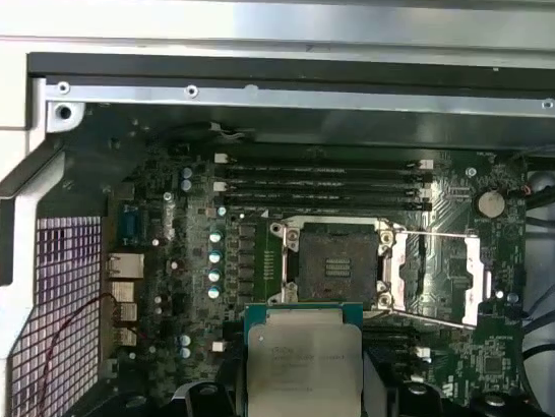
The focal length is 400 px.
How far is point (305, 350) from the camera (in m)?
0.151
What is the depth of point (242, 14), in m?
0.324
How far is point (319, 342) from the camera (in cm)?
15.1
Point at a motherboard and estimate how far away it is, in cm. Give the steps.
Location: (411, 235)
Edge pixels: (109, 272), (522, 274)
Size in the image = √((522 − 109)² + (274 − 272)²) = 413 px
True size ≈ 30.3 cm
Distance = focal length × true size / size in the image = 400 × 30.3 / 413 = 29.3 cm
